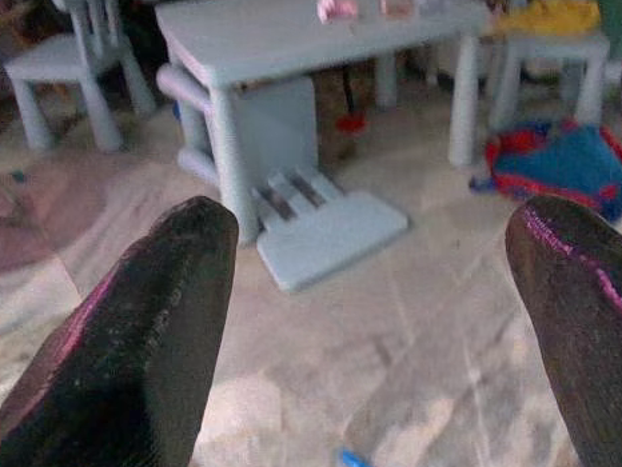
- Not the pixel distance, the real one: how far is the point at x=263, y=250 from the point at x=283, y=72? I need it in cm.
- 41.2 centimeters
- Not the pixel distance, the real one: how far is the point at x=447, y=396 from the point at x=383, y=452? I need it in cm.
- 15.9 centimeters
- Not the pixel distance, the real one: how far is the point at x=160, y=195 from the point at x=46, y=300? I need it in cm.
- 41.4 centimeters
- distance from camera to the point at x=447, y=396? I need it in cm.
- 99.9 centimeters
